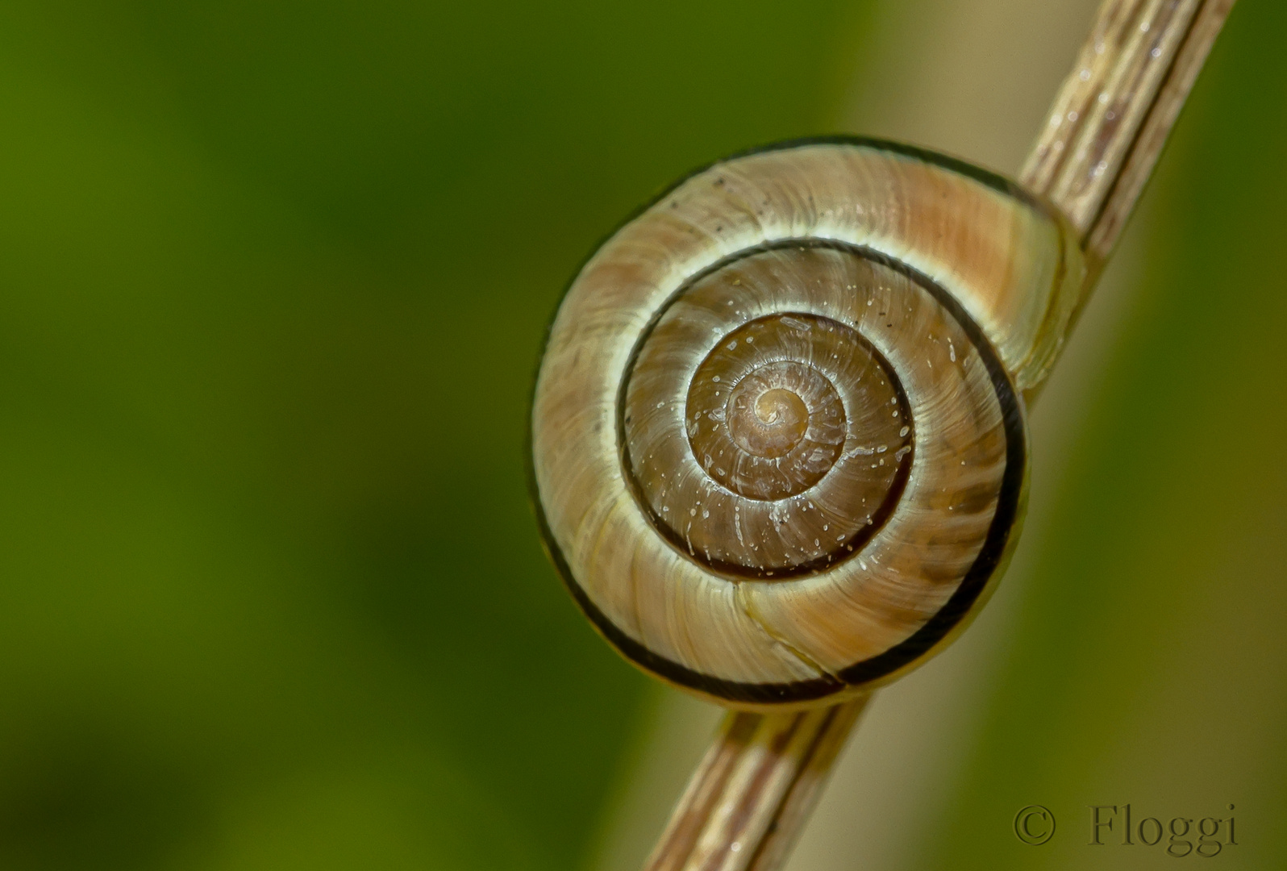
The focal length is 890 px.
Q1. how far away is the snail shell near <798, 414> from the camera in this shot
A rough figure will do.
A1. approx. 1 inch

Q2. Find the depth of point <953, 355>. A rough figure will do.
A2. approx. 1 inch

Q3. distance camera point <647, 400>
A rough figure will do.
A3. approx. 1 inch

Q4. Compute the depth of point <659, 434> in camera coordinates. A rough figure will do.
A4. approx. 1 inch

